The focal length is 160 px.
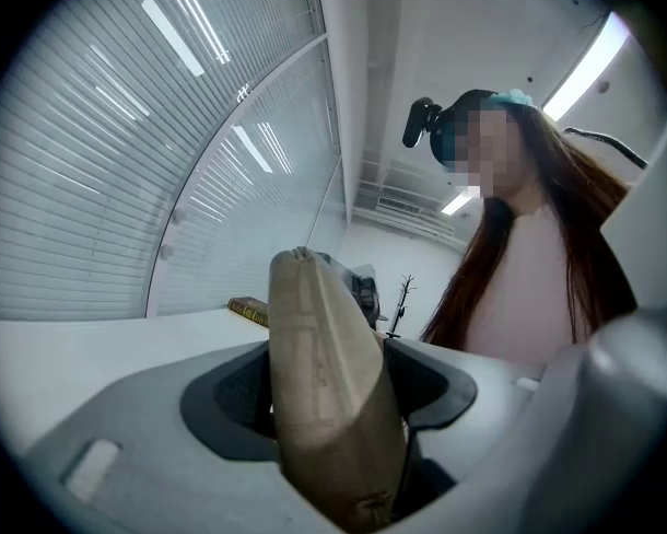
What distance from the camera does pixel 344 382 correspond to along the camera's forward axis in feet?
0.222

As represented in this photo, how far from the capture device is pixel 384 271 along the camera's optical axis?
3.500 meters

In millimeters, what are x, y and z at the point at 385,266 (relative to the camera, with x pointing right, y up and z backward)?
(1139, 8, -3518)

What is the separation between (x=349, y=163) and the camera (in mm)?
1761

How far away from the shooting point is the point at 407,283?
3.404m

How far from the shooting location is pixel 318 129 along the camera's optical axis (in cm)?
86.9

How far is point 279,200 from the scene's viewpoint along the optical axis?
766 millimetres

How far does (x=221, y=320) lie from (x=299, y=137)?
0.904 meters

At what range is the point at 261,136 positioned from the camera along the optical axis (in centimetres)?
48.8

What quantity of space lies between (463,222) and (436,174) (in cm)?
132.1

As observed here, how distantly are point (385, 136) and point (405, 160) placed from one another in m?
0.559

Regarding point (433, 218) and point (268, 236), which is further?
point (433, 218)

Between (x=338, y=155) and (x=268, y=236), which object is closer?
(x=268, y=236)

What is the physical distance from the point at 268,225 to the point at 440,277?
3923mm

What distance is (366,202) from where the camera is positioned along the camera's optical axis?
3.558 m

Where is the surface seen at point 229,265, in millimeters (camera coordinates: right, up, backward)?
(-399, 4, -570)

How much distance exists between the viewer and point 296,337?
7.7 cm

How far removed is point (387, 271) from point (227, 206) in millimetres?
3405

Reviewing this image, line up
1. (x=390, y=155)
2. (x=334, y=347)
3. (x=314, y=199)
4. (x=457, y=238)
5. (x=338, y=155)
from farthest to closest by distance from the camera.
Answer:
(x=457, y=238)
(x=390, y=155)
(x=338, y=155)
(x=314, y=199)
(x=334, y=347)

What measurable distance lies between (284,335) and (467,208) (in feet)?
11.752

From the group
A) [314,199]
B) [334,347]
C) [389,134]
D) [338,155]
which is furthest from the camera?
[389,134]

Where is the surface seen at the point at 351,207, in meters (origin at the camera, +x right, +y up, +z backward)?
(0.362, 1.196, -3.163)
